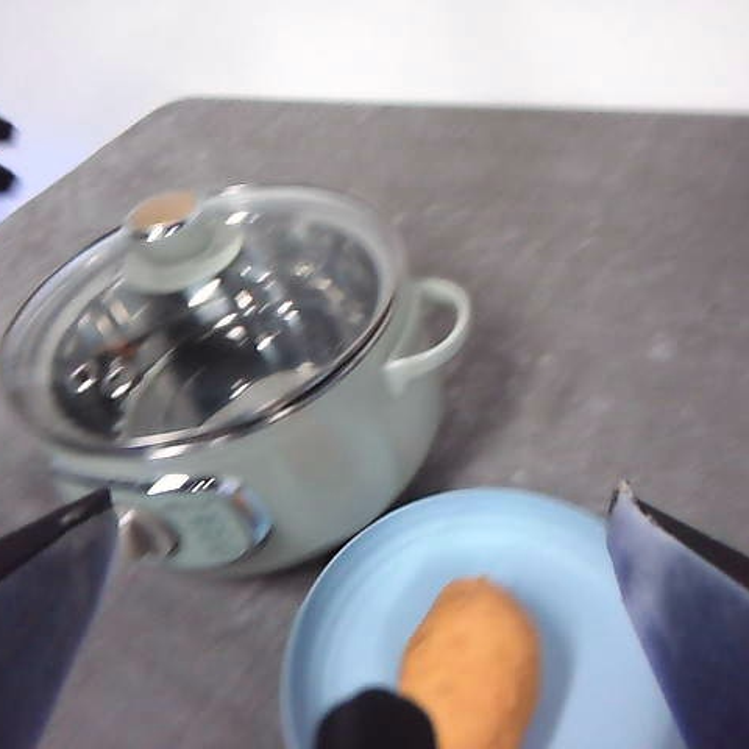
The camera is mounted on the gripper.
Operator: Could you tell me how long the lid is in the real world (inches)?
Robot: 8.8
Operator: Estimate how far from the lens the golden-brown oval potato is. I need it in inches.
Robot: 12.3
